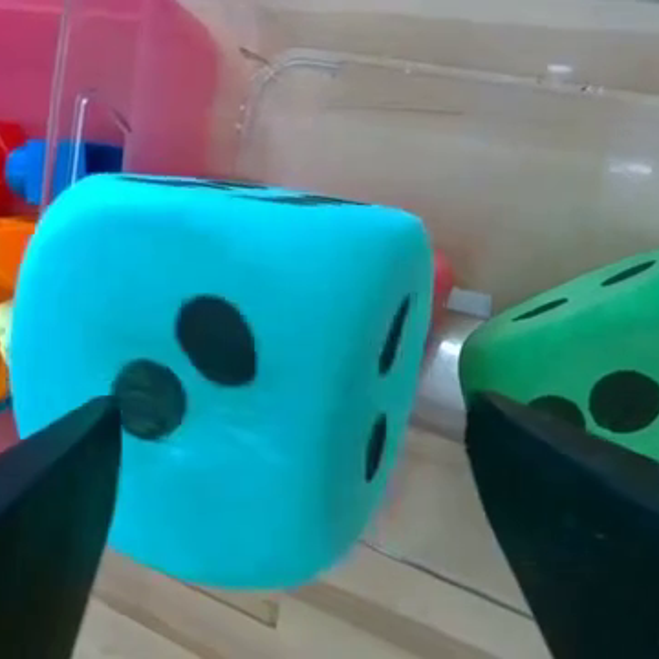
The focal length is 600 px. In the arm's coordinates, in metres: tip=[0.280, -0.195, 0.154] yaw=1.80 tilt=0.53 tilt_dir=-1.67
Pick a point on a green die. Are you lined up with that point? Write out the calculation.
Green die: at (654, 354)
Spot straight below the gripper: (309, 430)
Gap right in the image ≈ 0.059 m
Gap up in the image ≈ 0.004 m
Image right, in the arm's axes = (cos(yaw), sin(yaw)) = (cos(1.80), sin(1.80)) = (-0.227, 0.974)
Image up, in the arm's axes = (-sin(yaw), cos(yaw)) = (-0.974, -0.227)
Move = gap right × image right + gap up × image up = 0.059 × (-0.227, 0.974) + 0.004 × (-0.974, -0.227) = (-0.017, 0.057) m
Goal = tip + move = (0.280, -0.195) + (-0.017, 0.057) = (0.263, -0.138) m
Distance to move = √((-0.017)² + 0.057²) = 0.059 m
Lined up (within 0.02 m)? 0.059 ≥ 0.02, so no
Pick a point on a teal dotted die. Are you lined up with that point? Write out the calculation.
Teal dotted die: at (224, 299)
Spot straight below the gripper: (309, 430)
Gap right in the image ≈ -0.015 m
Gap up in the image ≈ 0.024 m
Image right, in the arm's axes = (cos(yaw), sin(yaw)) = (cos(1.80), sin(1.80)) = (-0.227, 0.974)
Image up, in the arm's axes = (-sin(yaw), cos(yaw)) = (-0.974, -0.227)
Move = gap right × image right + gap up × image up = -0.015 × (-0.227, 0.974) + 0.024 × (-0.974, -0.227) = (-0.020, -0.020) m
Goal = tip + move = (0.280, -0.195) + (-0.020, -0.020) = (0.260, -0.215) m
Distance to move = √((-0.020)² + (-0.020)²) = 0.028 m
Lined up (within 0.02 m)? 0.028 ≥ 0.02, so no
